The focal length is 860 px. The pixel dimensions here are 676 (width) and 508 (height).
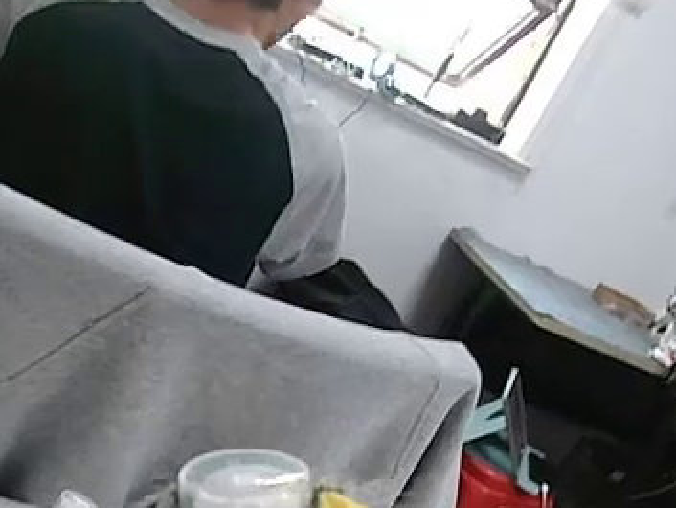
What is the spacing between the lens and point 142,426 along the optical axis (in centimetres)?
56.7

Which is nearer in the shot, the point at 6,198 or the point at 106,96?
the point at 6,198

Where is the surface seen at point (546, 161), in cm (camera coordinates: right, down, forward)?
(54.4, -23.7, 234.3)

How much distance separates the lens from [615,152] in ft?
7.770

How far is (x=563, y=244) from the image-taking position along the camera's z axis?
241.7cm

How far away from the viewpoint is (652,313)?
2344 mm

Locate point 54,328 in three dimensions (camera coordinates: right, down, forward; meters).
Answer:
(-0.178, 0.046, 0.531)

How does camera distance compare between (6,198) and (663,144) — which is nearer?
(6,198)

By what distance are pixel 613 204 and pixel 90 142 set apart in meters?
1.900

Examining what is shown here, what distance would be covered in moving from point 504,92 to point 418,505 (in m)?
1.765

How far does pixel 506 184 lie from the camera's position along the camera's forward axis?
7.683 feet

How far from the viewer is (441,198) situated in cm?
231.7

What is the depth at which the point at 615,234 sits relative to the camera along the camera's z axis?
7.987 feet

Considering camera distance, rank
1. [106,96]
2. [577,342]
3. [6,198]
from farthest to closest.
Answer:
1. [577,342]
2. [106,96]
3. [6,198]

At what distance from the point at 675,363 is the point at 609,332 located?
0.152 m

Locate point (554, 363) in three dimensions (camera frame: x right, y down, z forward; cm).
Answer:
(52.2, 26.5, 211.6)

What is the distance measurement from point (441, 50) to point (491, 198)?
0.404 meters

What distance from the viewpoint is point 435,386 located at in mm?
616

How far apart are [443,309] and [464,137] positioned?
0.472 meters

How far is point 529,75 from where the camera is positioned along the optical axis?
7.465 feet

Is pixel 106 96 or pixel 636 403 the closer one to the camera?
pixel 106 96

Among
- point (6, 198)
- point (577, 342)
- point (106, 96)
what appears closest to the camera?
point (6, 198)

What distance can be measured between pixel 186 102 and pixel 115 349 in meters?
0.312
